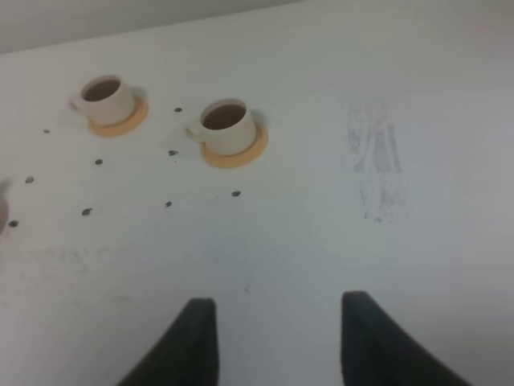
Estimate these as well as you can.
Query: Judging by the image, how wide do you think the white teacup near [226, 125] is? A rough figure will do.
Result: 6 cm wide.
